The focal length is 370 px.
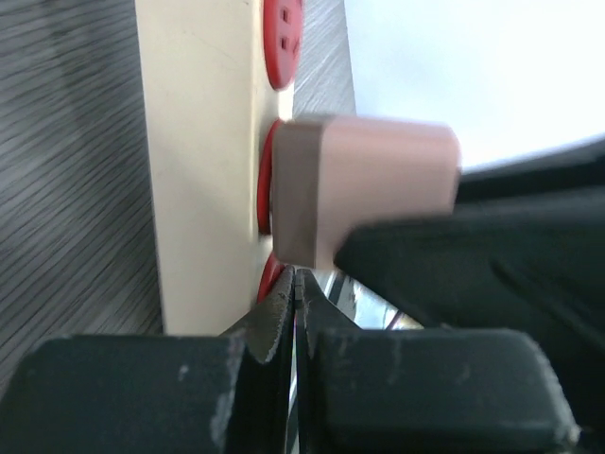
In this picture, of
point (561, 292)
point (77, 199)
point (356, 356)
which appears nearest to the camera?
point (356, 356)

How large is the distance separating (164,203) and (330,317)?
0.054m

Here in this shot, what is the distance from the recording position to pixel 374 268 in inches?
3.51

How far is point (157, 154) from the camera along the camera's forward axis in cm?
9.5

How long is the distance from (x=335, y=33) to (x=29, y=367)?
35.0 cm

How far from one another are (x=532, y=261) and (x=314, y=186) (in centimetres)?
5.1

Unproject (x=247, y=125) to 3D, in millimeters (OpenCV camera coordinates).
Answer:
(-13, -25, 88)

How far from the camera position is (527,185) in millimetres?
103

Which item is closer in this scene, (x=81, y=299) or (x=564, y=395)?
(x=564, y=395)

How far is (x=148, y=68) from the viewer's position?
8.7cm

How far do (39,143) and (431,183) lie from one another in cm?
9.7

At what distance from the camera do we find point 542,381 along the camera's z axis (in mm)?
32

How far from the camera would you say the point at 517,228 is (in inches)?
2.99

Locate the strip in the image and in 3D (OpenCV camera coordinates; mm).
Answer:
[198,170], at (-27, -15, 95)

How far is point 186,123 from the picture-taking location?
9.0 cm

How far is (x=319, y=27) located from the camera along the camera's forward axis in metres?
0.285

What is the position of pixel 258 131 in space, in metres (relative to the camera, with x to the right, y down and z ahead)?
(-0.011, -0.024, 0.091)

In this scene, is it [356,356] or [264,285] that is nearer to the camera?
[356,356]

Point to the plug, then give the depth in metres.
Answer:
[360,190], 0.089 metres
